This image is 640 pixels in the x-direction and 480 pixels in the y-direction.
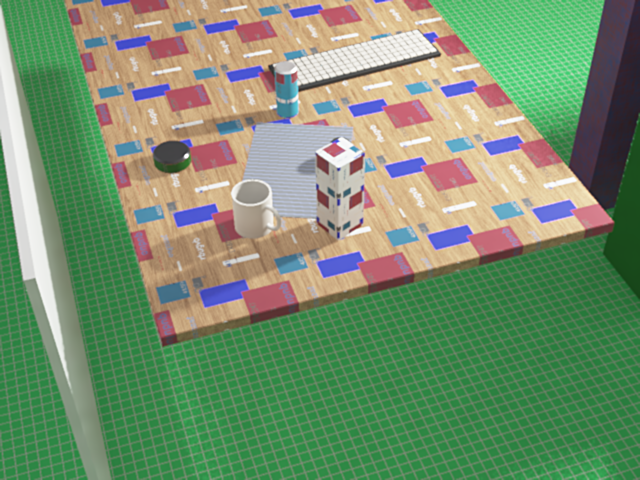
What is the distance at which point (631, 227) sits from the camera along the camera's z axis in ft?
10.107

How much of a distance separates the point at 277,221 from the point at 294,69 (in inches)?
17.71

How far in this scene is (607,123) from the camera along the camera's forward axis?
3.160 meters

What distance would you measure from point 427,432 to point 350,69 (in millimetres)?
1079

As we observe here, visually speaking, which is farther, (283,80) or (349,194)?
(283,80)

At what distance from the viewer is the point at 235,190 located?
6.491ft

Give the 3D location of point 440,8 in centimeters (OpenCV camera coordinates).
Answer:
(57.1, -109.8, 451.5)

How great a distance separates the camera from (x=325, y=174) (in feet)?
6.240

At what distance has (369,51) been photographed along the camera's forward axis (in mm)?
2484

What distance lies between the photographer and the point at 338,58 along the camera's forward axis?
8.075 ft

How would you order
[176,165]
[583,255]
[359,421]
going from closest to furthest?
[176,165] < [359,421] < [583,255]

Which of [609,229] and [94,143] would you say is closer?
[609,229]

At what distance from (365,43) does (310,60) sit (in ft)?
0.540

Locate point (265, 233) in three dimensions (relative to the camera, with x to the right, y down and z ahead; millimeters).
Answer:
(-114, -14, 1998)

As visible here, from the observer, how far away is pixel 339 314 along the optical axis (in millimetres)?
3109

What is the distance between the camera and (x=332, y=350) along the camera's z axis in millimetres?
2999

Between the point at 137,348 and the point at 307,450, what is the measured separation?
0.664 meters

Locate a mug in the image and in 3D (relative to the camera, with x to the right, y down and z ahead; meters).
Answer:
[254, 215], at (-0.134, -0.050, 1.952)
